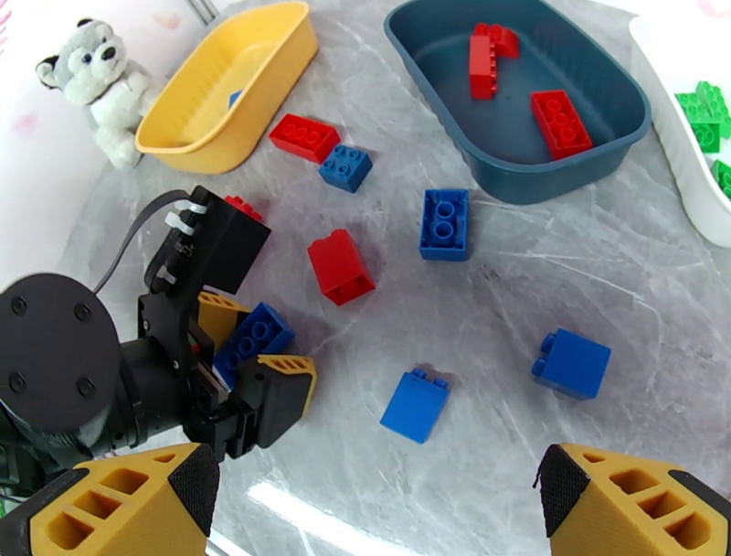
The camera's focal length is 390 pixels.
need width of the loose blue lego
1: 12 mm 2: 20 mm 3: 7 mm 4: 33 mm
4: 33 mm
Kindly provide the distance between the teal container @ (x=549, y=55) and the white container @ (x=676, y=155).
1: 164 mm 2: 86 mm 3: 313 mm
1: 164 mm
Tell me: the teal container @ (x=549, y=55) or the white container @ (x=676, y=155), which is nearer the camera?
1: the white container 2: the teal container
1: the white container
